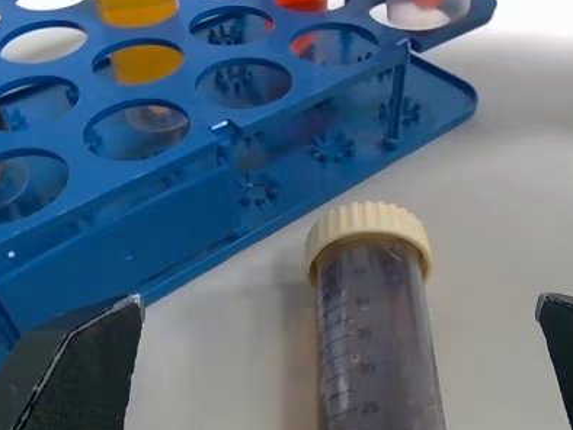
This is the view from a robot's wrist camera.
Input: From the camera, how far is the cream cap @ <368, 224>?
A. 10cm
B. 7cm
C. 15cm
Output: C
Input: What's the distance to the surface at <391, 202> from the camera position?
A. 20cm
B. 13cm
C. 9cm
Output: A
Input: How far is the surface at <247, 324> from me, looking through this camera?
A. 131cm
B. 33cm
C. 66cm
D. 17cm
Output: D
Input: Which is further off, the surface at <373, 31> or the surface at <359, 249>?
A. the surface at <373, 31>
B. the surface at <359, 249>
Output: A
